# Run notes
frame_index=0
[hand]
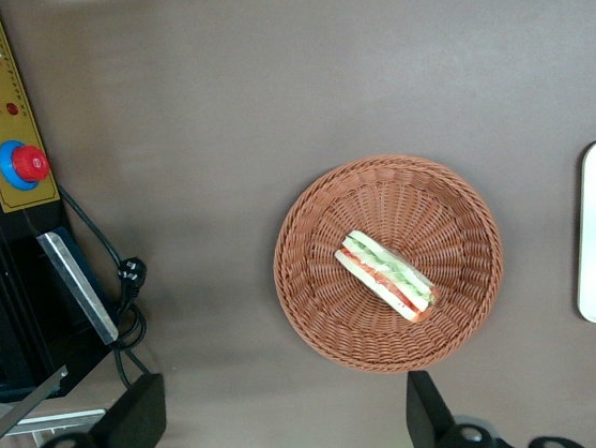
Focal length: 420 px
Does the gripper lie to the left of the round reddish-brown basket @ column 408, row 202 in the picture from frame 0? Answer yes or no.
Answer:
Yes
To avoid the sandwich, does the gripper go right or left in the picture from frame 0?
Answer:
left
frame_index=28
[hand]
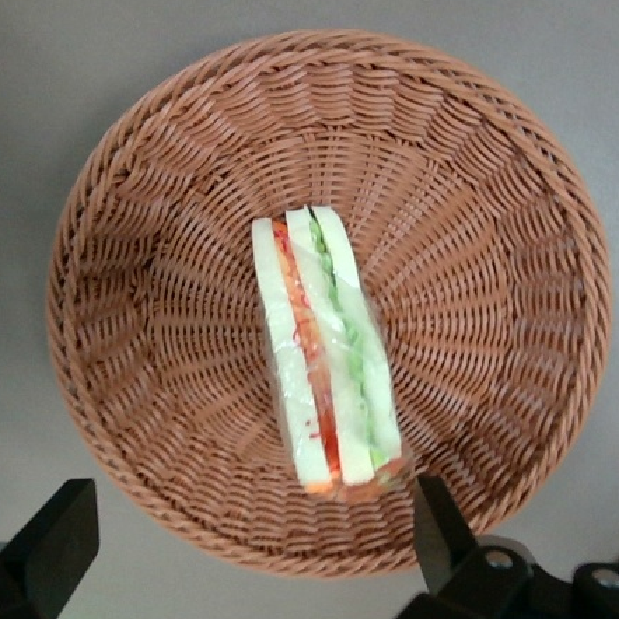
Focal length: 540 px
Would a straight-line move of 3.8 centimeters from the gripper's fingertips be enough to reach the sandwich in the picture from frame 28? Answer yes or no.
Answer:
No
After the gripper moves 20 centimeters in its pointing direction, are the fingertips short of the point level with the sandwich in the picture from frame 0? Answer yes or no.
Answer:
Yes
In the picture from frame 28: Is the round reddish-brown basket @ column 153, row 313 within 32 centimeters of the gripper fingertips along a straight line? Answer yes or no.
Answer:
Yes
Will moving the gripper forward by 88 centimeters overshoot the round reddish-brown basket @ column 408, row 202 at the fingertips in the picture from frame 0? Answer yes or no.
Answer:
Yes
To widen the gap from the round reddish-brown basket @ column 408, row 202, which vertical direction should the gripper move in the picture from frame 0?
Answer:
down
